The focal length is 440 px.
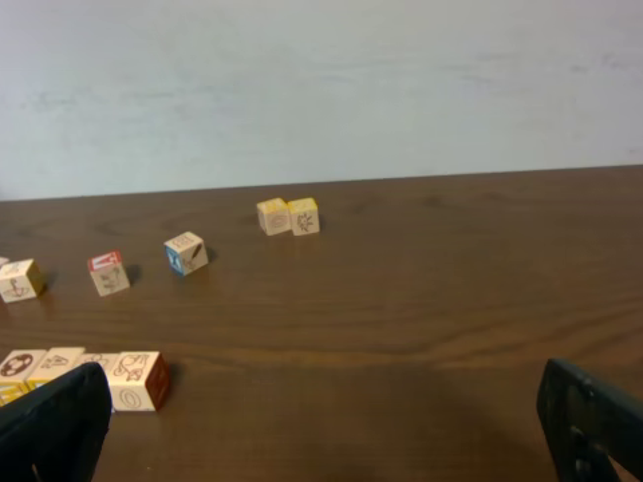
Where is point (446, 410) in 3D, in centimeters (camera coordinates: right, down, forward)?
(8.1, 11.0, 28.3)

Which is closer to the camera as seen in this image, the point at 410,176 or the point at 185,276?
the point at 185,276

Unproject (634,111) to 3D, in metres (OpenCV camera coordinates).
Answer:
(0.389, -0.161, 0.540)

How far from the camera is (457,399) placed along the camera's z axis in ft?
0.948

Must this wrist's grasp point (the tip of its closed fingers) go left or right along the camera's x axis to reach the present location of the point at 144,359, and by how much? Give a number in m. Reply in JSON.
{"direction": "left", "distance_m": 0.123}

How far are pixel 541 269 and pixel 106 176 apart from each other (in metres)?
0.578

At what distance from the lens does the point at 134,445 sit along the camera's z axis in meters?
0.278

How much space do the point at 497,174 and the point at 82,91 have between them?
0.565 metres

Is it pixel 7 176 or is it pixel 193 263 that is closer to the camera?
pixel 193 263

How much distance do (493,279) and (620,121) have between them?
1.065ft

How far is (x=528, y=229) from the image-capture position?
0.463 metres

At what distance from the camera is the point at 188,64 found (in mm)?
541

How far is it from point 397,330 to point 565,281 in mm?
162

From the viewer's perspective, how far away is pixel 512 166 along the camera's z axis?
584mm

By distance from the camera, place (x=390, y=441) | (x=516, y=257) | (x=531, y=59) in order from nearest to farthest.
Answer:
(x=390, y=441) → (x=516, y=257) → (x=531, y=59)

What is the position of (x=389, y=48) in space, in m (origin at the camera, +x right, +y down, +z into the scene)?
(0.081, -0.230, 0.518)

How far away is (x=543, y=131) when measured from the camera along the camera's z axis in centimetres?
55.8

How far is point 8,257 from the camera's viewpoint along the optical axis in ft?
1.668

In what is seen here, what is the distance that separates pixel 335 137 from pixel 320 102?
0.162ft

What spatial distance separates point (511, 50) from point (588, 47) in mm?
89

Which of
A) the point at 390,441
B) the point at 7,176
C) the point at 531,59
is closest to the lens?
the point at 390,441

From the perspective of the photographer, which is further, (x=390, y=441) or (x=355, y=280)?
(x=355, y=280)

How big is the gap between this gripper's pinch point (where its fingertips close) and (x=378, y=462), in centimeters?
19.1

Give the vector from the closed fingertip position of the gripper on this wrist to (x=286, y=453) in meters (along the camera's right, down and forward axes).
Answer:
(-0.020, 0.096, 0.171)

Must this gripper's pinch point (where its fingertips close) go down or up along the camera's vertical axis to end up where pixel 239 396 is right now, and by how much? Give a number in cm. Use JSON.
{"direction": "down", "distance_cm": 7.6}

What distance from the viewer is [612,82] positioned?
525 millimetres

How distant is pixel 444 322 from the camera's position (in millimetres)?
353
